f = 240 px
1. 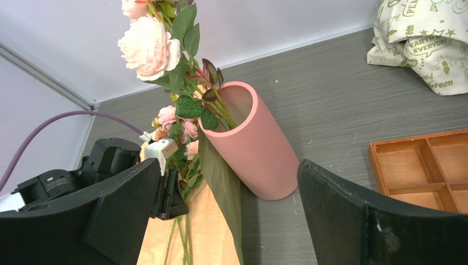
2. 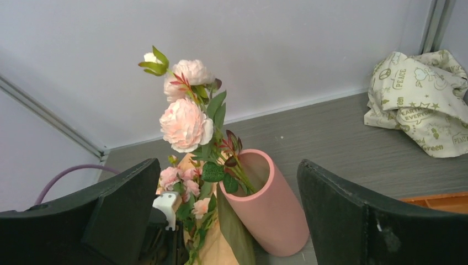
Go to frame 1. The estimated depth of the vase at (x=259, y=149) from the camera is 13.2 inches.
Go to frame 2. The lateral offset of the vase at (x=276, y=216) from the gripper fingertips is 2.9 inches to the right.
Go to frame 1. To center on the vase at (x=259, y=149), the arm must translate right.
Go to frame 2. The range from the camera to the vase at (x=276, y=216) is 14.7 inches.
